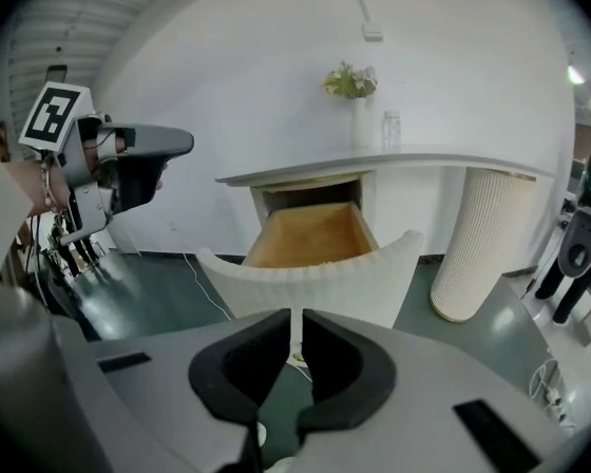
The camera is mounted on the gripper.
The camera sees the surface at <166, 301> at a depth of 108.5 cm.
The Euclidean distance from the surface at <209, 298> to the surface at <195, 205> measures 72.1 cm.
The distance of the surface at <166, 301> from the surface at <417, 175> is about 198.4 cm.
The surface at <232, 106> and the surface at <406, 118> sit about 91.7 cm from each other.
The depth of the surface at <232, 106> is 71.0 cm.
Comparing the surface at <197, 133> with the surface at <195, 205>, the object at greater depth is the surface at <195, 205>.
